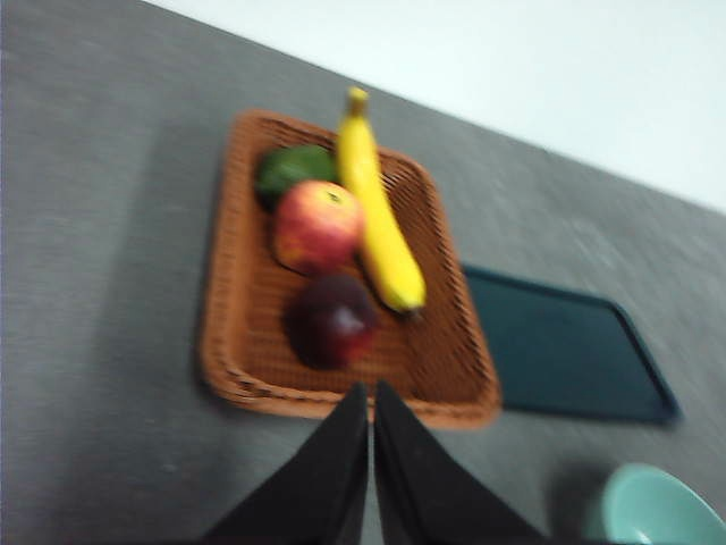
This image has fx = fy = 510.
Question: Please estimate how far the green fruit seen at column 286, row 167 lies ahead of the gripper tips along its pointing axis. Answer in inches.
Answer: Approximately 12.5 in

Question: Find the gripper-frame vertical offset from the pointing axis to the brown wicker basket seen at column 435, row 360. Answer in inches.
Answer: 5.0 in down

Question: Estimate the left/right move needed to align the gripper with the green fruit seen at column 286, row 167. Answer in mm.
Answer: 70 mm to the left

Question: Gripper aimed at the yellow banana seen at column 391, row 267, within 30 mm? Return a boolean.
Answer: False

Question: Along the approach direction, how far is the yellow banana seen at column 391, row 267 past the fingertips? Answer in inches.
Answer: Approximately 11.1 in

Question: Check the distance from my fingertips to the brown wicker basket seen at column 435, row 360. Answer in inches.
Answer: Approximately 10.6 in

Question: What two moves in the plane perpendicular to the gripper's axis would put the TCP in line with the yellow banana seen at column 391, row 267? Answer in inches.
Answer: 0.6 in to the right / 2.7 in down

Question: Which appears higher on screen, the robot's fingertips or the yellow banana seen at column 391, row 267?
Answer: The yellow banana seen at column 391, row 267

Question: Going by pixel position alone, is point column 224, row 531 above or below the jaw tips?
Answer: Below

